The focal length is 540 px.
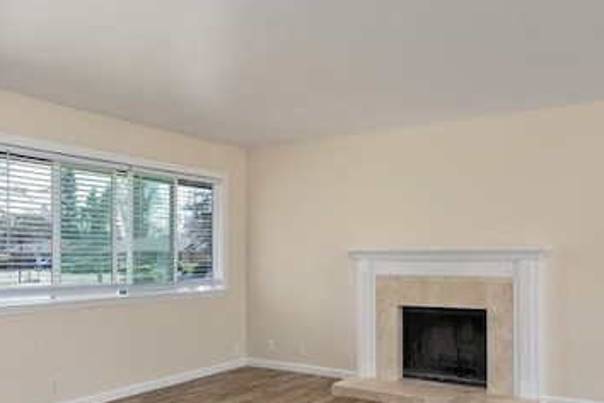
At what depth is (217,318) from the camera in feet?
19.3

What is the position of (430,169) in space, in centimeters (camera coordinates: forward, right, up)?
(520, 124, 29)

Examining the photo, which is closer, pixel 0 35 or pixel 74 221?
pixel 0 35

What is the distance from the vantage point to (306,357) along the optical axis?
19.0 feet

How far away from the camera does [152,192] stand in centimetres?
537

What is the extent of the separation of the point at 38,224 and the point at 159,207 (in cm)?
125

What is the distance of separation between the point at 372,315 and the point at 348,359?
25.6 inches

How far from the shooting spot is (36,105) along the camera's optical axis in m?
4.45

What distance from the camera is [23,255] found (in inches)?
168

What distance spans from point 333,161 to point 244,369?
2.52m

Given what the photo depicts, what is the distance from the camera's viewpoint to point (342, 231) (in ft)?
18.7

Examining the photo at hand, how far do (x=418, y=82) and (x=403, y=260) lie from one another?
1.79 m

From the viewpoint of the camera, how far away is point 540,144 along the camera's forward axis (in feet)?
15.2

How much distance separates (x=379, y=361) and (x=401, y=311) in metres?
0.53

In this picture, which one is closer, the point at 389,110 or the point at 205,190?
the point at 389,110

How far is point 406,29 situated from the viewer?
3.11m

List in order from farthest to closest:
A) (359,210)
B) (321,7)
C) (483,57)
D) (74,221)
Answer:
1. (359,210)
2. (74,221)
3. (483,57)
4. (321,7)

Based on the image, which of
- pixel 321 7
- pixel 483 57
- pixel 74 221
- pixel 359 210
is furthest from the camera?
pixel 359 210

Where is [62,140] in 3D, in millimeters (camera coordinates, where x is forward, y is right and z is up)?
(4596, -1968, 482)

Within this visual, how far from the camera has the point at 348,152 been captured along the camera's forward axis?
573 cm

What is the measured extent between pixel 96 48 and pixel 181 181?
2377mm

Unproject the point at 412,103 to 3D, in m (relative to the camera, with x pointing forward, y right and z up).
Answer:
(4.54, 0.92, 0.80)

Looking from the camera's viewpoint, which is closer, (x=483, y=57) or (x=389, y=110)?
(x=483, y=57)
